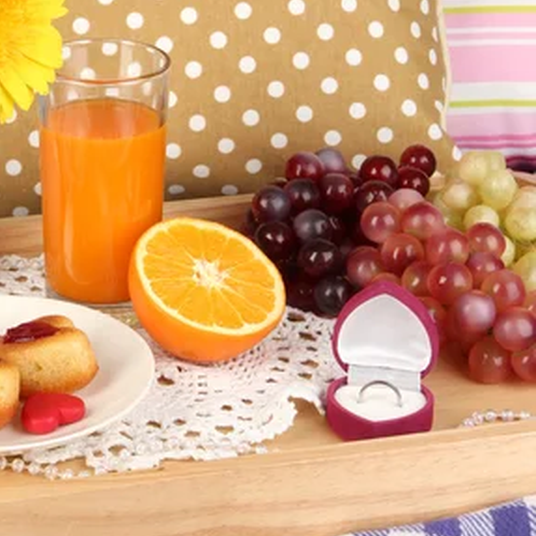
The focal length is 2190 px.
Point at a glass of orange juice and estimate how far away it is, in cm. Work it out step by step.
Position in the image: (101, 165)
Edge pixels: (84, 301), (116, 42)
Size in pixels = sqrt((116 - 84)^2 + (301 - 42)^2) = 261 px
Real size ≈ 13.9 cm
Distance = focal length * real size / size in pixels = 2190 * 13.9 / 261 = 116.6 cm
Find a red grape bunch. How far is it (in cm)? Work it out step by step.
Position in the image: (335, 221)
Edge pixels: (277, 264), (430, 152)
Size in pixels = sqrt((430 - 277)^2 + (264 - 152)^2) = 190 px
Real size ≈ 10.5 cm
Distance = focal length * real size / size in pixels = 2190 * 10.5 / 190 = 121.0 cm
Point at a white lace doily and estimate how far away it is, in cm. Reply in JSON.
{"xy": [183, 387], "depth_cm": 110.2}
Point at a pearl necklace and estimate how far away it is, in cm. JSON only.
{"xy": [4, 464], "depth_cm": 102.9}
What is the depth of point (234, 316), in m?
1.11
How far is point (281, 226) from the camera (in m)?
1.20
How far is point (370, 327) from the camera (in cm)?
107.7
